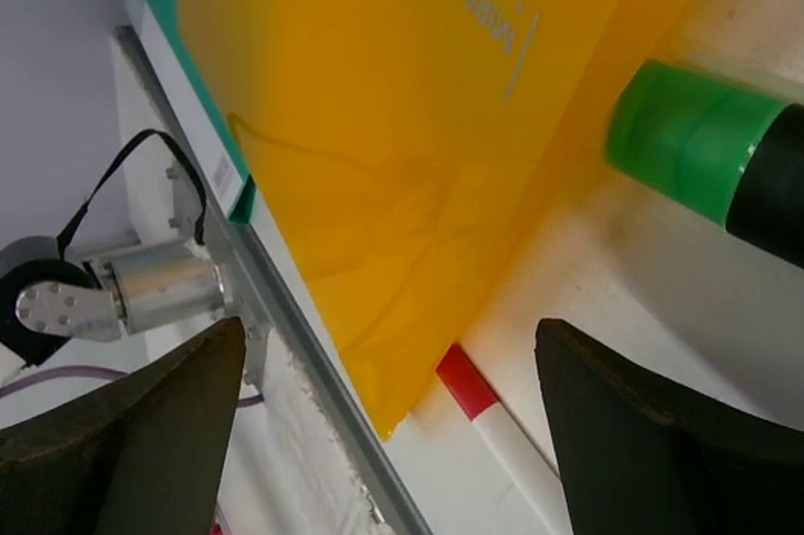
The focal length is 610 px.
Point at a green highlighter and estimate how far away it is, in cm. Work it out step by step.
Location: (775, 170)
Opposite edges: (733, 233), (795, 104)
Apparent size = √((795 - 733)² + (233 - 104)²) = 143 px
Actual size ≈ 2.5 cm
Distance = focal length · actual size / apparent size = 610 · 2.5 / 143 = 10.7 cm
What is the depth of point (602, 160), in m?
0.155
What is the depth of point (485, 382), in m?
0.222
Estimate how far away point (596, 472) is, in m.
0.107
